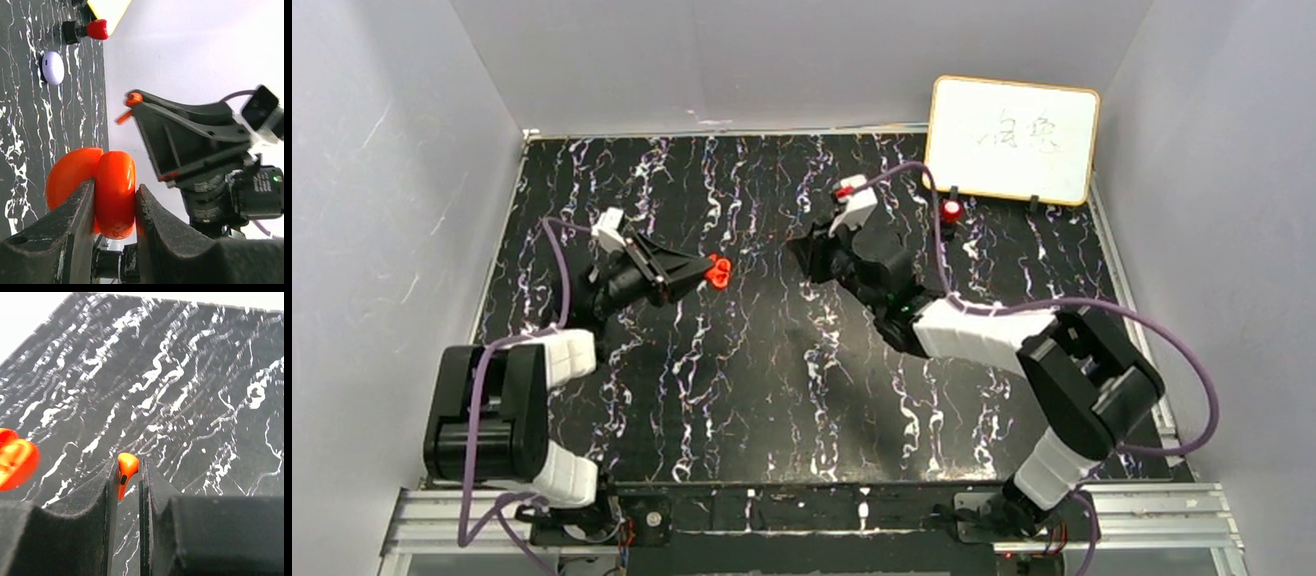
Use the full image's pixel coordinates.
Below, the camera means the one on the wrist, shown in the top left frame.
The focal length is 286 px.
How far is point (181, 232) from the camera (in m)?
0.08
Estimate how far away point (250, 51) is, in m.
0.76
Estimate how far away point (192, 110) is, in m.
0.29
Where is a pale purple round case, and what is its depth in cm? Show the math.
Pixel: (52, 68)
Edges: (52, 51), (52, 84)
Span in the image = 84 - 51 = 33 px
Real span ≈ 4.8 cm
Distance from the camera = focal length * real span / span in the image = 286 * 4.8 / 33 = 41.6 cm
